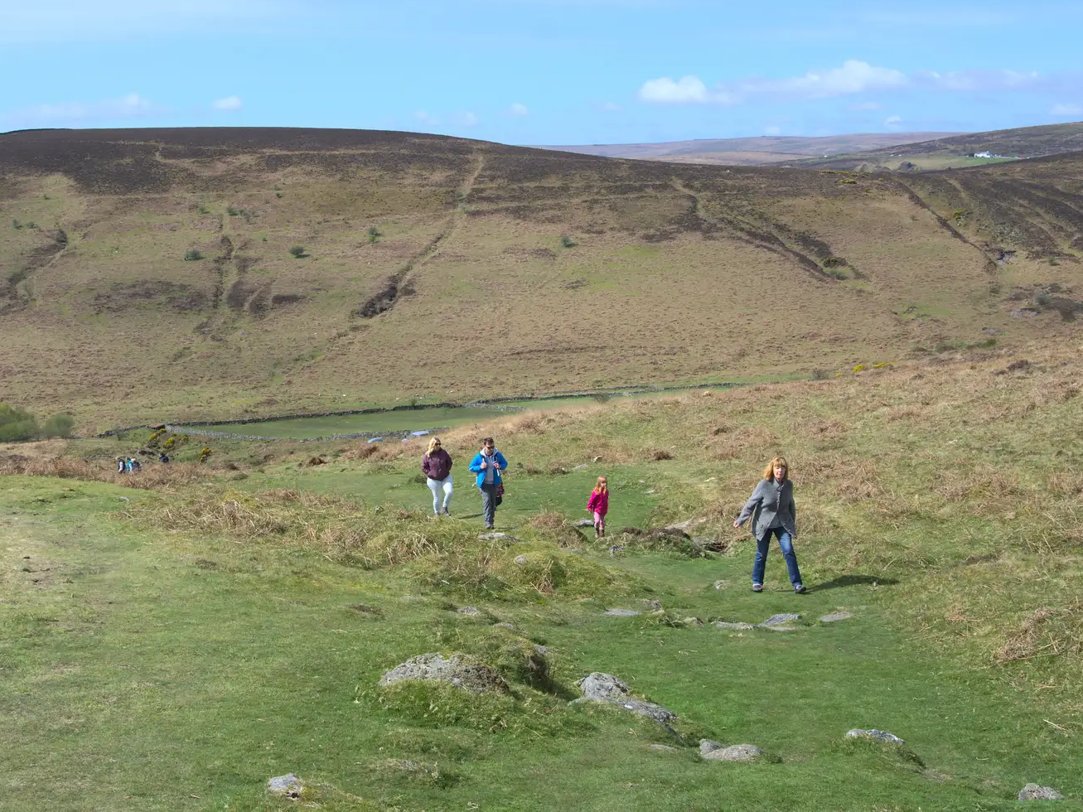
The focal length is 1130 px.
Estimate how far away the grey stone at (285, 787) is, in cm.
896.1
